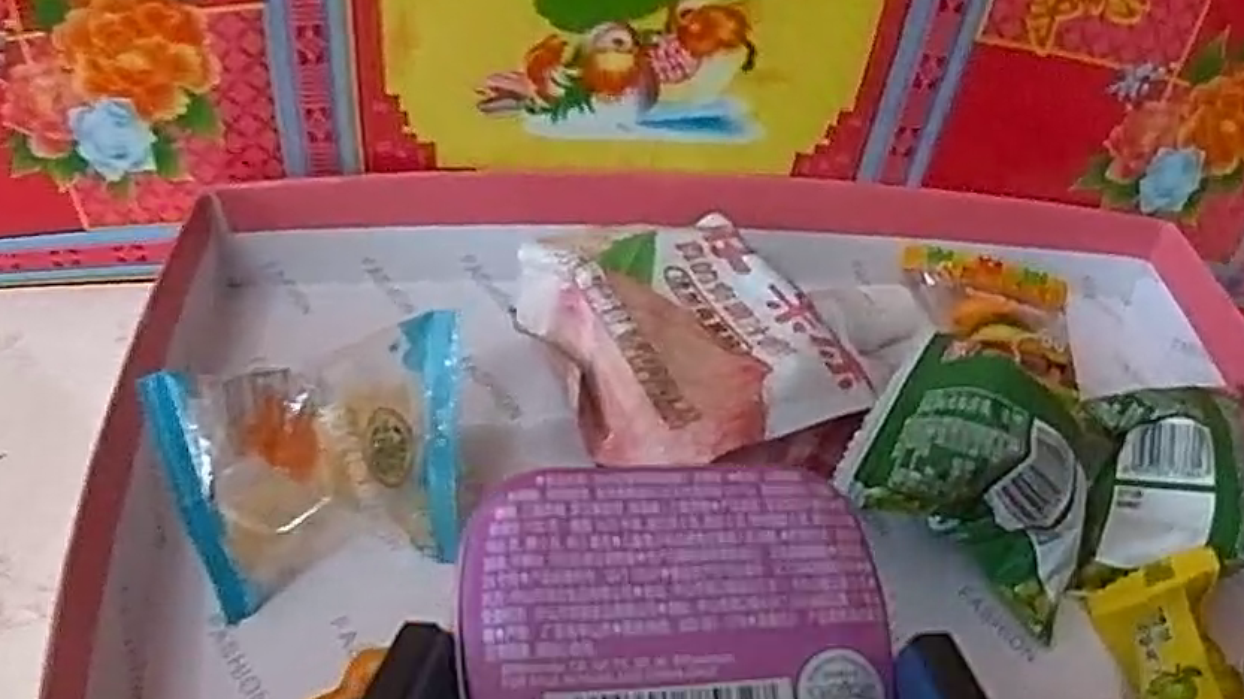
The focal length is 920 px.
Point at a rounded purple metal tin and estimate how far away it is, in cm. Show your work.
Position in the image: (671, 620)
Edges: (457, 645), (890, 621)
Size in pixels = sqrt((890 - 457)^2 + (645 - 621)^2) = 434 px
Physical size: about 5.8 cm
Distance from the camera = focal length * physical size / size in pixels = 920 * 5.8 / 434 = 12.3 cm
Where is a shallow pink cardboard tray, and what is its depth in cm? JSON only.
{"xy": [105, 511], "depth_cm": 14.9}
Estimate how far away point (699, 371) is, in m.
0.184
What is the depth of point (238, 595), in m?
0.163
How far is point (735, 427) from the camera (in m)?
0.175
